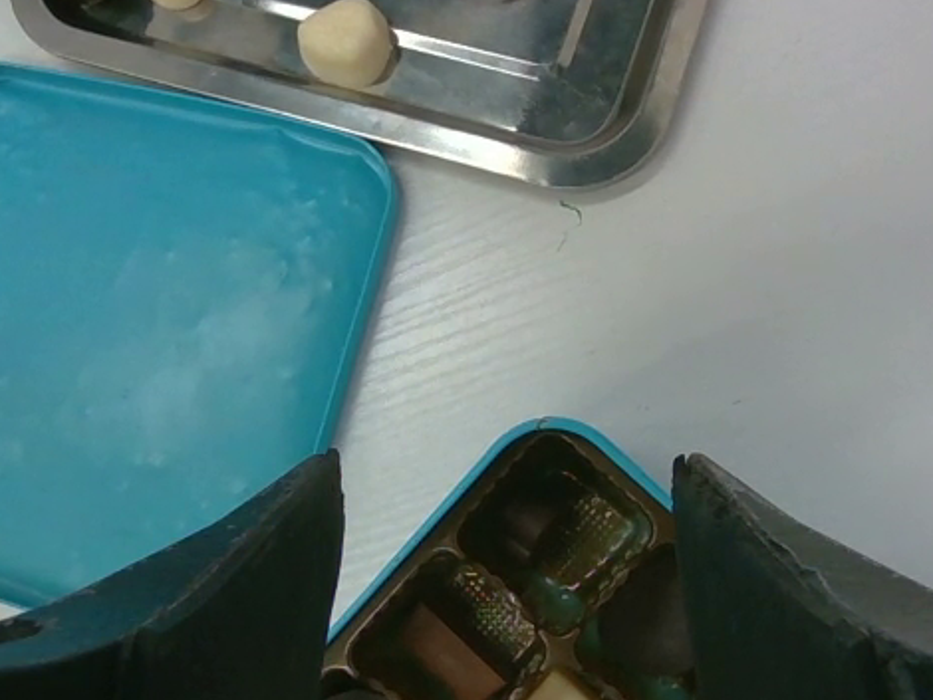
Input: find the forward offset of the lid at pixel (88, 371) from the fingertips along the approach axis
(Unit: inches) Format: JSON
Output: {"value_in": 4.4}
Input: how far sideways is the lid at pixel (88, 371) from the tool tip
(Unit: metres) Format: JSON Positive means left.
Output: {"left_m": 0.150}
